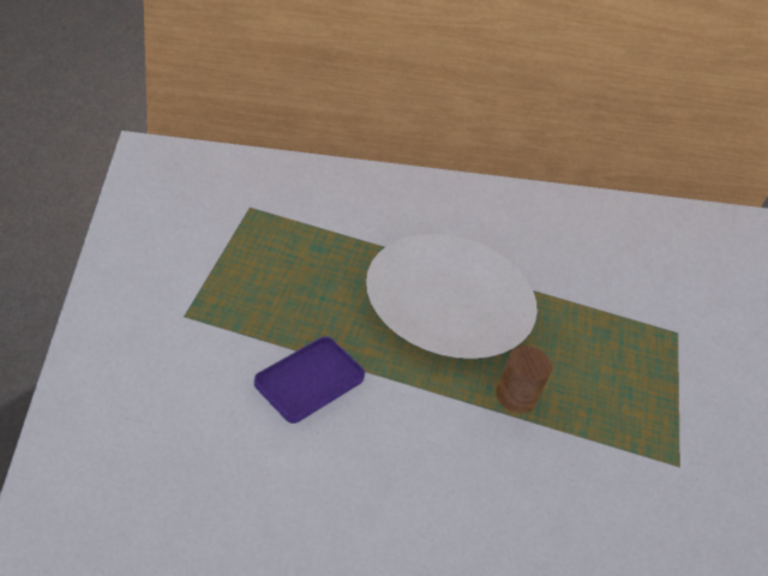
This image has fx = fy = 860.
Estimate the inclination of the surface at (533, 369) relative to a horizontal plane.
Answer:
Approximately 0°
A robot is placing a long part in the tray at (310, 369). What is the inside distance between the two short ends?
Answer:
Approximately 10.0 cm
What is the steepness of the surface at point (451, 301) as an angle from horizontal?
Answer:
Approximately 0°
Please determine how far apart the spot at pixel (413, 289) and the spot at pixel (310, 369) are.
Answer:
Approximately 17.7 cm
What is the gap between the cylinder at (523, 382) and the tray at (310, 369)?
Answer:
Approximately 14.3 cm
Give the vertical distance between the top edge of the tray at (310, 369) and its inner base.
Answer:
Approximately 0.8 cm
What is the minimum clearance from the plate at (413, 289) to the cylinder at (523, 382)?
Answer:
Approximately 2.1 cm
